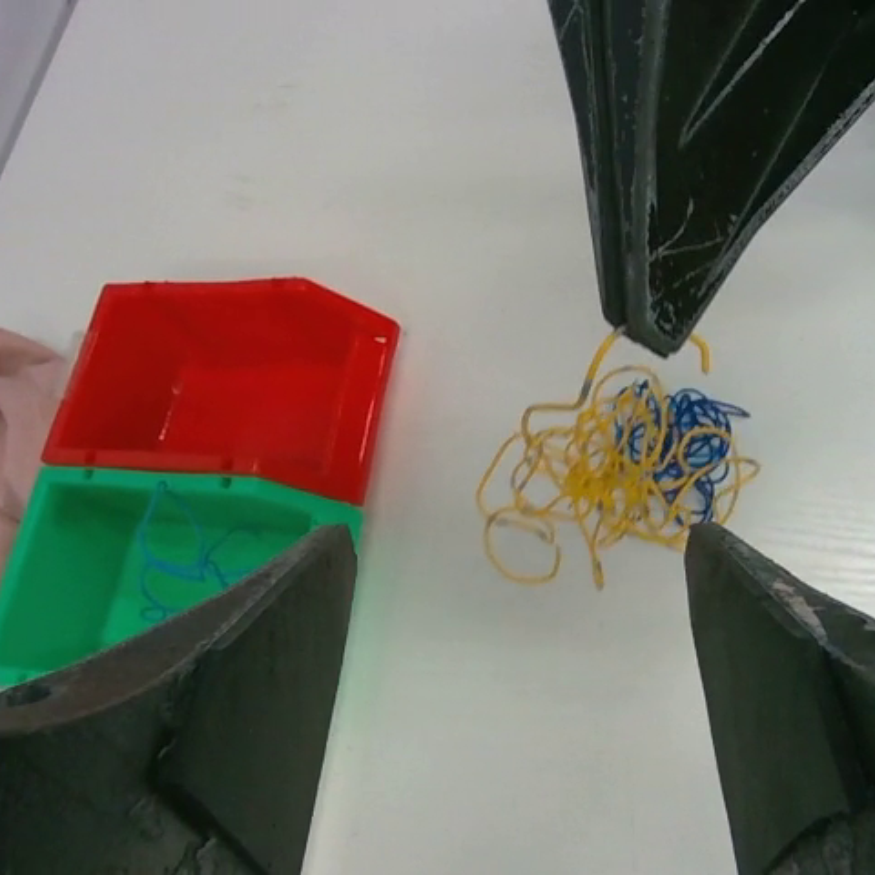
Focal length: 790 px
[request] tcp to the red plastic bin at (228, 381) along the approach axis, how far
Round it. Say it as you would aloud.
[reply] twenty-nine centimetres
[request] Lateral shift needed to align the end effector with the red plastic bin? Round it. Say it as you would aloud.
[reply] twenty centimetres left
